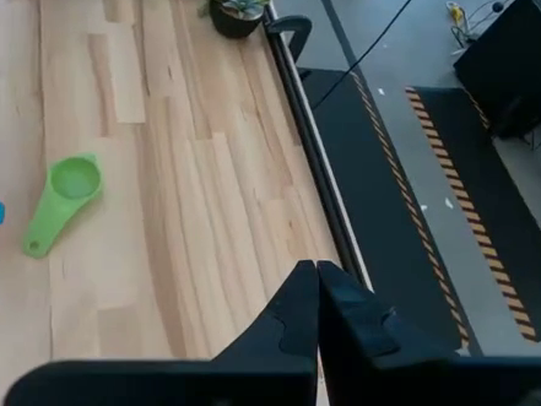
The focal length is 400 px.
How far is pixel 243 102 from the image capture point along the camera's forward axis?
69.1 centimetres

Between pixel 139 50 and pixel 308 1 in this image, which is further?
pixel 308 1

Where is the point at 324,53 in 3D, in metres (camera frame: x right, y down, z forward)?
(0.291, -0.803, 2.148)

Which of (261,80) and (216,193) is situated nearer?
(216,193)

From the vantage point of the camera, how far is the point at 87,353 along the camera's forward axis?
443 millimetres

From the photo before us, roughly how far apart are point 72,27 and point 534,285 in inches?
84.88

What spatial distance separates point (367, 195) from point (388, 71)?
0.904m

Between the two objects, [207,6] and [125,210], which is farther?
[207,6]

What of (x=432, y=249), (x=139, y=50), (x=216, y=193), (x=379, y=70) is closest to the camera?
(x=216, y=193)

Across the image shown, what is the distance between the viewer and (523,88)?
7.100 feet

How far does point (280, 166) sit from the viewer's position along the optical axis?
653 mm

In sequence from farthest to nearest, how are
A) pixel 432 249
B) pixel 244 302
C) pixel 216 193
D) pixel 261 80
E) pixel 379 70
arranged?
1. pixel 379 70
2. pixel 432 249
3. pixel 261 80
4. pixel 216 193
5. pixel 244 302

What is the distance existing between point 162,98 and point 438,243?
1.559m

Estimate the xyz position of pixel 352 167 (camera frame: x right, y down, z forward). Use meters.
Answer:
(0.382, -0.164, 1.853)

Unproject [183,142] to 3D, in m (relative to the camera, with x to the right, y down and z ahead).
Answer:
(-0.131, -0.091, 0.611)

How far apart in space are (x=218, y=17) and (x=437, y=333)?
1454 mm

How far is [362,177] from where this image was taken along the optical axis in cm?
184.6

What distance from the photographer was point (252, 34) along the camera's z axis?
779mm

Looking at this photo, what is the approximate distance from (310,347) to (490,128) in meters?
2.679

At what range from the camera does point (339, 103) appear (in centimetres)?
202.5

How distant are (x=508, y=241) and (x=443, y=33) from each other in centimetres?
153.0

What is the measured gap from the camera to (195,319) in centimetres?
49.9

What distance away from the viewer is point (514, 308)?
180.2 cm
